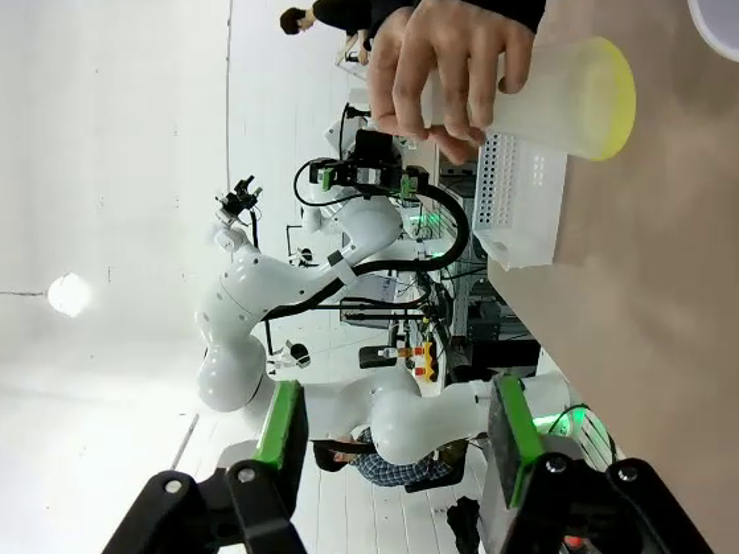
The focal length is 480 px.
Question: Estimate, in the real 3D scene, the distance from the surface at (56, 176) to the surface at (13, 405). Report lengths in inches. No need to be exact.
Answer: Roughly 87 in.

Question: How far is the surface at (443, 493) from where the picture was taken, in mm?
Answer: Roughly 3137 mm.

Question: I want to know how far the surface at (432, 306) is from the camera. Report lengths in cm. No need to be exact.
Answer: Roughly 227 cm.

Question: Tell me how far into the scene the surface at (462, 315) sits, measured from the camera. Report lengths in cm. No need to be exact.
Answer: Roughly 199 cm.

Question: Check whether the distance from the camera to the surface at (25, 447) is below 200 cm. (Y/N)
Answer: N.

